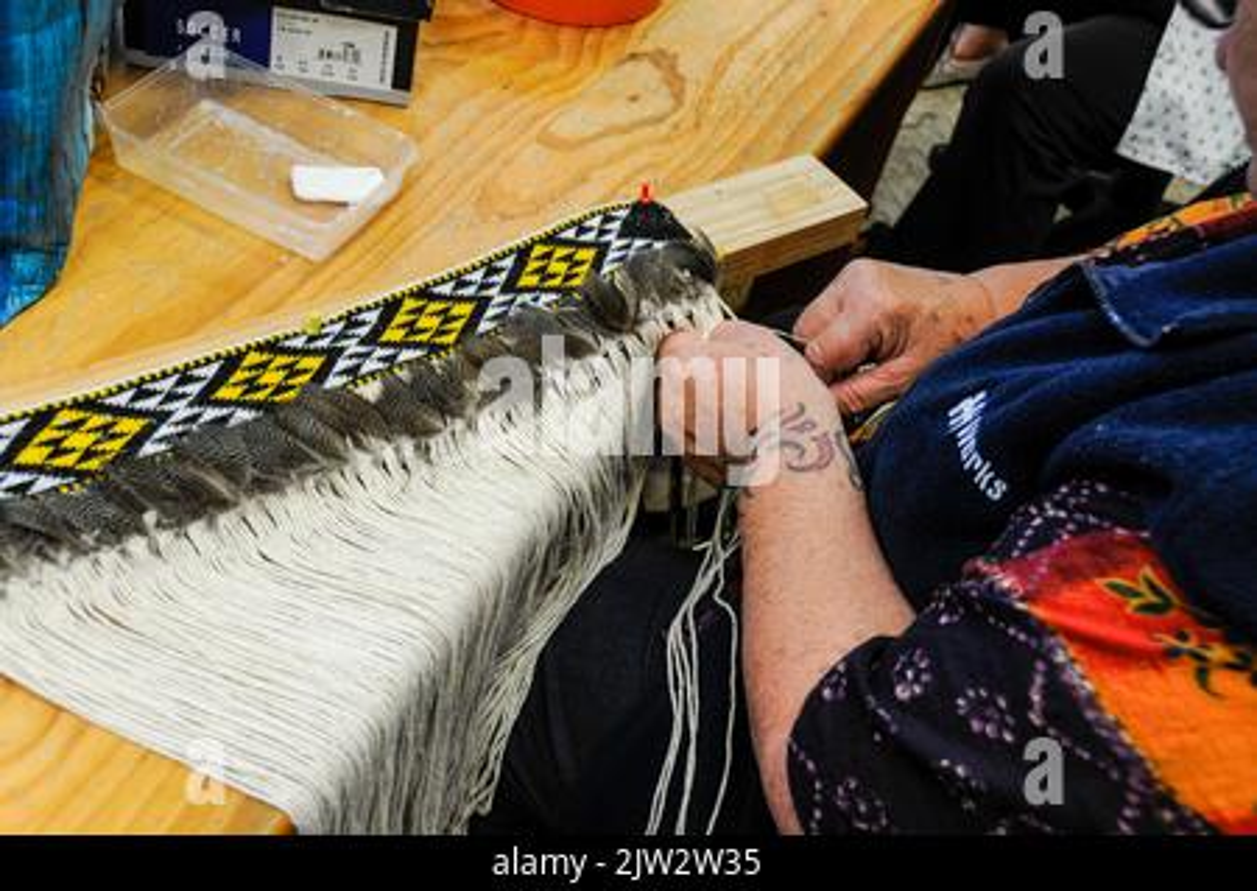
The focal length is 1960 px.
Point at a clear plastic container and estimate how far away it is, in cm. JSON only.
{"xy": [252, 146], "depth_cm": 107.4}
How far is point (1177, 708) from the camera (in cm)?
76.3
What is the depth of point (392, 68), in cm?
111.0
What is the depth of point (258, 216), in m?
1.031
